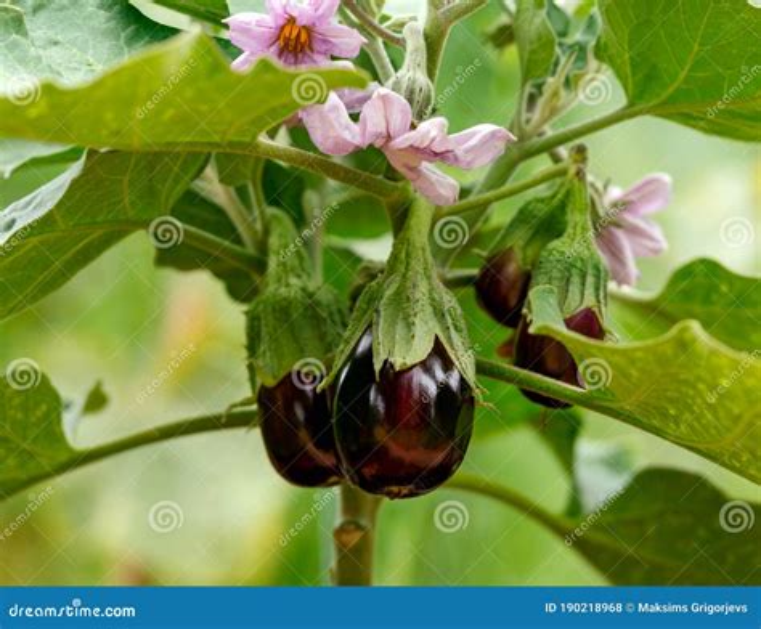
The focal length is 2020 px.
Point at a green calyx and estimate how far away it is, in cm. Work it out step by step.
Pixel: (410, 307)
Opposite edges: (408, 368), (416, 201)
Size in pixels = sqrt((416 - 408)^2 + (368 - 201)^2) = 167 px
Real size ≈ 6.2 cm
Depth = focal length * real size / size in pixels = 2020 * 6.2 / 167 = 75.0 cm
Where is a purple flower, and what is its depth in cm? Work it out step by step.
Pixel: (405, 140)
Opposite edges: (301, 114), (492, 161)
Size in pixels = sqrt((492 - 301)^2 + (161 - 114)^2) = 197 px
Real size ≈ 7.1 cm
Depth = focal length * real size / size in pixels = 2020 * 7.1 / 197 = 72.8 cm
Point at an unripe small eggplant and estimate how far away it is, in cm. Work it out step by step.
Pixel: (402, 422)
Opposite edges: (394, 496), (437, 340)
Size in pixels = sqrt((437 - 394)^2 + (496 - 340)^2) = 162 px
Real size ≈ 5.9 cm
Depth = focal length * real size / size in pixels = 2020 * 5.9 / 162 = 73.6 cm
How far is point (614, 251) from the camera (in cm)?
89.0
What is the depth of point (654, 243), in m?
0.906
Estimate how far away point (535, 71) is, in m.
0.875
